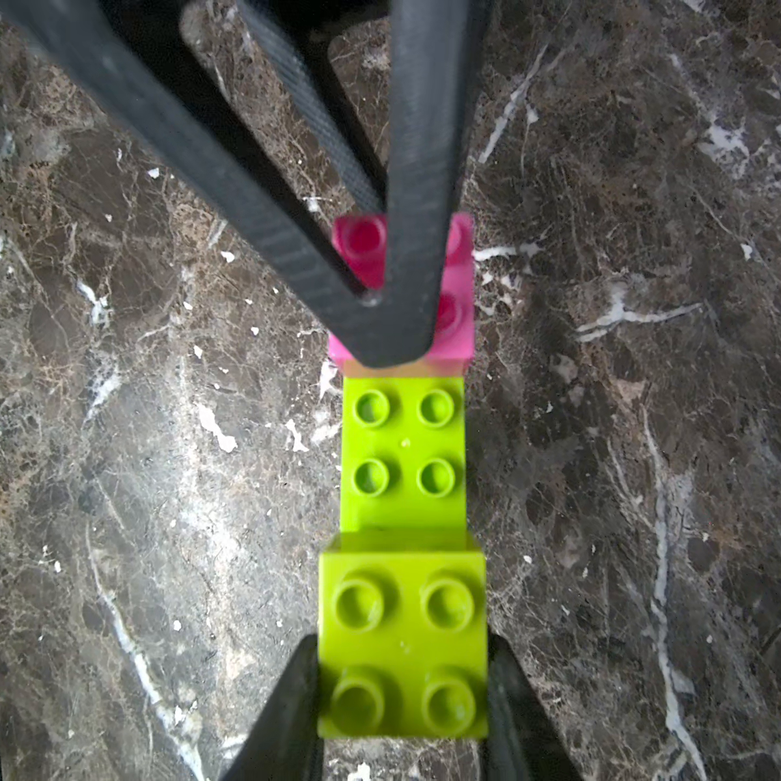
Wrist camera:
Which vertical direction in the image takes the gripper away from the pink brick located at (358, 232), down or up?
Down
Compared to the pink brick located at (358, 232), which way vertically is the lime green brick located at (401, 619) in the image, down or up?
Down
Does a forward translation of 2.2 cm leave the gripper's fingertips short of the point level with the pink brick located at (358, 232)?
Yep
